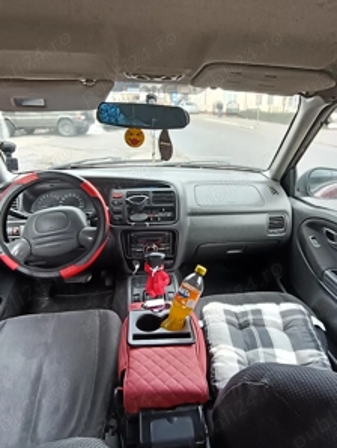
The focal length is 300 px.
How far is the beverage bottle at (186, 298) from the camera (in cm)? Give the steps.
Edge pixels: (203, 266), (169, 331)
True size ≈ 21.7 cm
Apparent size = √((203 - 169)² + (331 - 266)²) = 73 px
Depth = focal length · true size / apparent size = 300 · 21.7 / 73 = 89.2 cm
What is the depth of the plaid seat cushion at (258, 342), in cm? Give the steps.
Edge pixels: (207, 347), (326, 348)
True size ≈ 40.9 cm
Apparent size = √((326 - 207)² + (348 - 347)²) = 119 px
Depth = focal length · true size / apparent size = 300 · 40.9 / 119 = 103.1 cm
